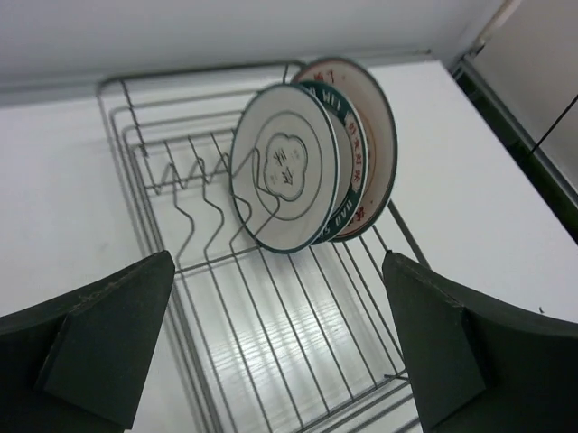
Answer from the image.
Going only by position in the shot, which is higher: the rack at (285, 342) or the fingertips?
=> In the shot, the fingertips appear higher than the rack at (285, 342).
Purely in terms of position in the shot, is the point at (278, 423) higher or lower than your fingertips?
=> The point at (278, 423) is lower in the shot.
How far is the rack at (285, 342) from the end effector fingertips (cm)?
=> Distance is 27.4 centimeters.
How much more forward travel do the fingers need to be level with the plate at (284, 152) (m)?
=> About 0.223 meters.
